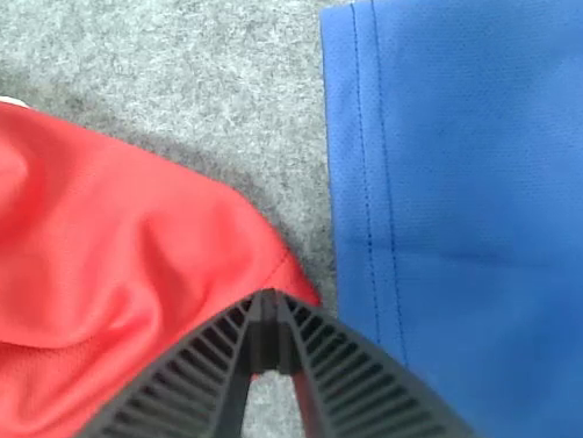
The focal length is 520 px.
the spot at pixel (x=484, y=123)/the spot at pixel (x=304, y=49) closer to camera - the spot at pixel (x=484, y=123)
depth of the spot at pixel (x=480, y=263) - 15.6 centimetres
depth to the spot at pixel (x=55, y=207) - 15.6 centimetres
